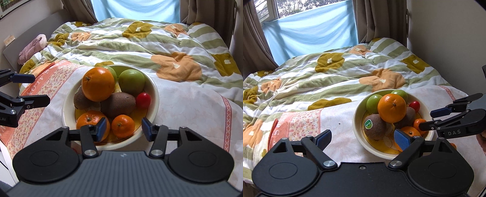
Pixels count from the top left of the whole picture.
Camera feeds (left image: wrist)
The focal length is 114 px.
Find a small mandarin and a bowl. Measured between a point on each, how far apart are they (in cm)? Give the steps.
Small mandarin: pixel (123, 126), depth ≈ 17.2 cm
Bowl: pixel (155, 97), depth ≈ 19.9 cm
Gap in the image plane ≈ 7.3 cm
Depth gap = 19.9 - 17.2 = 2.7 cm
Distance = √(gap in the image plane² + depth gap²) = √(7.3² + 2.7²) = 7.8 cm
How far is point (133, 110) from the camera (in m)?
0.219
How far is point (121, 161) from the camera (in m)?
0.051
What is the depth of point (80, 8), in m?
1.137
